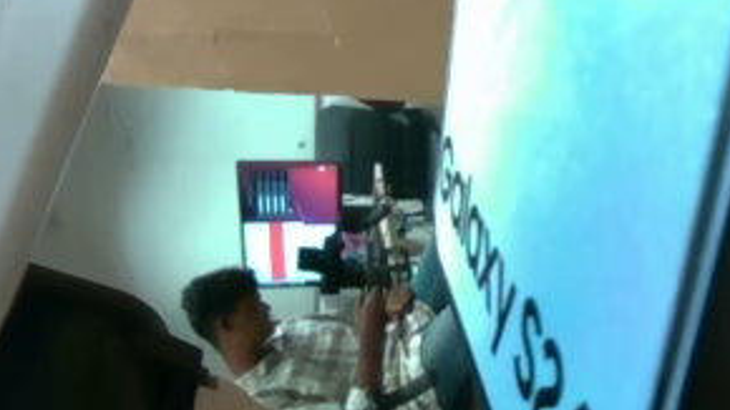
the point at (139, 192) observed depth ... 13.6 feet.
range to the point at (378, 343) ... 7.1 feet.
the point at (71, 61) → the point at (378, 343) length ... 6.5 feet.
farthest of the point at (325, 207) and the point at (172, 210) ... The point at (172, 210).
